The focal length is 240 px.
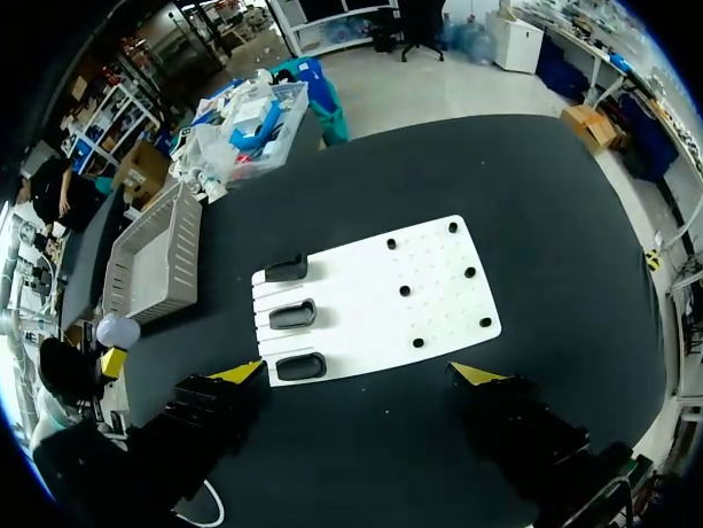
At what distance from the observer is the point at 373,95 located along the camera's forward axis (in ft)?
5.24

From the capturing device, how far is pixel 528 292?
9.54 inches

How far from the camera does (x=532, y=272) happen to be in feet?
0.81

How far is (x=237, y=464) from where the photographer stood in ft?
0.81

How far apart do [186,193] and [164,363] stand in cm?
33.5

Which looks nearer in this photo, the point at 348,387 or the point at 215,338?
the point at 348,387

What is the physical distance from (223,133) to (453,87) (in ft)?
5.79

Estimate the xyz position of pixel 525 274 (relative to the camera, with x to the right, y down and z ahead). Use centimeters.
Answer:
(22.1, 1.1, 25.0)

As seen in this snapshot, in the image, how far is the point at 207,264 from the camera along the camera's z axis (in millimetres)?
378

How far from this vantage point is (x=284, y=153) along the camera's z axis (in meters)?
0.59

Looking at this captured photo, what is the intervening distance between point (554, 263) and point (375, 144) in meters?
0.33

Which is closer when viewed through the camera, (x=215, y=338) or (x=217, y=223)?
(x=215, y=338)

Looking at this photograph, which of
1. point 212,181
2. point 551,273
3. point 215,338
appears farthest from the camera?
point 212,181

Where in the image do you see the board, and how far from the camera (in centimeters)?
[375,299], 28.0 centimeters

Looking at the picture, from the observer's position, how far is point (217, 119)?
866mm

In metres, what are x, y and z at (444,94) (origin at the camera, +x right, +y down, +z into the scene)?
(0.710, -1.339, 1.452)

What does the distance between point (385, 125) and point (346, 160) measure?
4.362 feet

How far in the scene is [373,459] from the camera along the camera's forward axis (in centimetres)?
22.1
